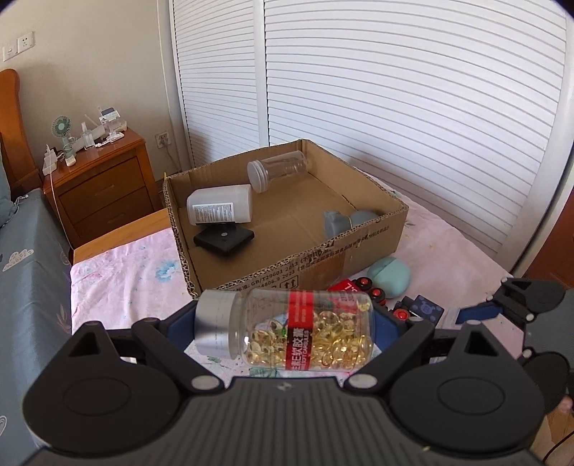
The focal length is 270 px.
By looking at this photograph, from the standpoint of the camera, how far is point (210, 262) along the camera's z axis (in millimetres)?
314

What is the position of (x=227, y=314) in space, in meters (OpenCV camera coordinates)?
(-0.026, 0.035, 0.120)

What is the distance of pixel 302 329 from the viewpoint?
4.52 inches

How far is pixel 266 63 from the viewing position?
0.664 metres

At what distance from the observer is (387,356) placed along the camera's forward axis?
0.072 m

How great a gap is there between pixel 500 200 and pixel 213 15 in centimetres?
107.6

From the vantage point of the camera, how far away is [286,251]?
1.069 feet

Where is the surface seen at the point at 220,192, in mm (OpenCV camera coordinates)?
(-84, -64, 341)

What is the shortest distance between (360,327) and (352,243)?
0.519ft

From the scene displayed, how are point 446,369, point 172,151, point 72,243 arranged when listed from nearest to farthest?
point 446,369, point 72,243, point 172,151

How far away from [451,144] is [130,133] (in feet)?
3.871

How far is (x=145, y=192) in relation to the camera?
3.435 ft

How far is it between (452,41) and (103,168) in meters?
1.142

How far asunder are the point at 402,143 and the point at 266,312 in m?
0.530

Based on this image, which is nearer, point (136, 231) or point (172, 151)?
point (136, 231)

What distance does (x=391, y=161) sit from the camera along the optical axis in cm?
55.6

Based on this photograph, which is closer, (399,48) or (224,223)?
(224,223)

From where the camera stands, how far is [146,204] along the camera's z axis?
107.7 centimetres

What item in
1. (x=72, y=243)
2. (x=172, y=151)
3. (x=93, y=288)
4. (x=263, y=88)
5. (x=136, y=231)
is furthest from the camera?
(x=172, y=151)

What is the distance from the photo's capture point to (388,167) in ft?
1.866

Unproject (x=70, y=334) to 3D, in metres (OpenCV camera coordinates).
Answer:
(-0.528, 0.233, 0.475)

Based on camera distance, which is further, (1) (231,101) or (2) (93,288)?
(1) (231,101)

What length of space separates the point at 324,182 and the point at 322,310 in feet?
1.142
